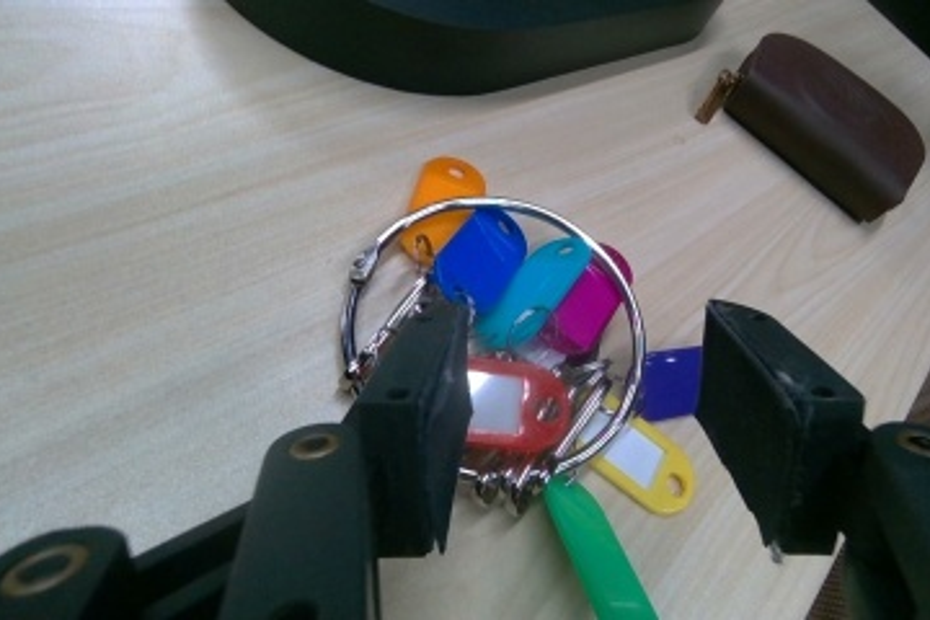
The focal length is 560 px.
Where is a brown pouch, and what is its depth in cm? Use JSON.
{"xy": [804, 104], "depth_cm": 27.4}
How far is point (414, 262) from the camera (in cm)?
16.7
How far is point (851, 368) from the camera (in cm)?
22.7
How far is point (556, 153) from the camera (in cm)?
21.8
